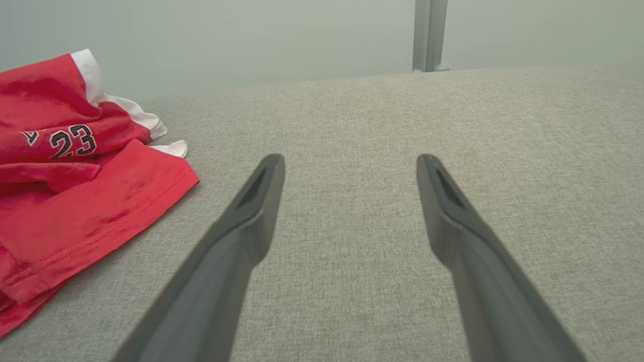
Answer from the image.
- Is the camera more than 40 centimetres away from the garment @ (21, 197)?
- No.
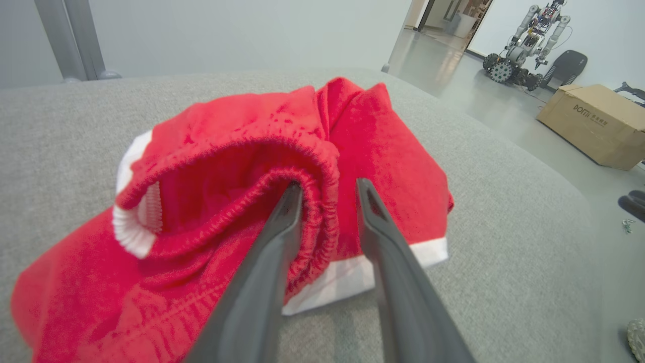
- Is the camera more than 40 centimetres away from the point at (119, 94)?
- No.
